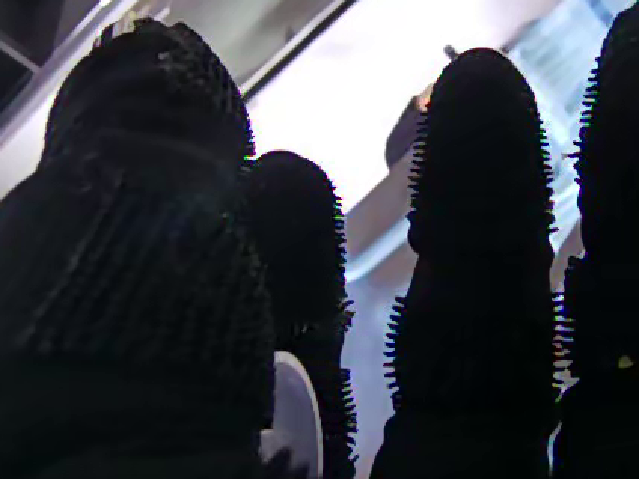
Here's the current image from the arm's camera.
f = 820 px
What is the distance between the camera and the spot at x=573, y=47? 3.3 feet
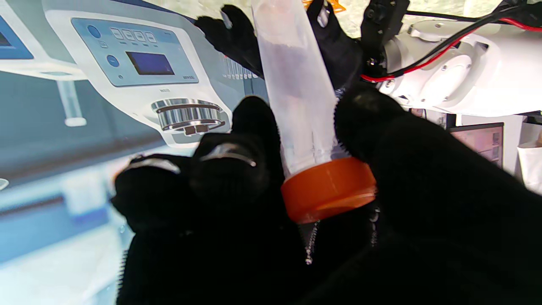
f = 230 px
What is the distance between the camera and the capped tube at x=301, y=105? 0.3 feet
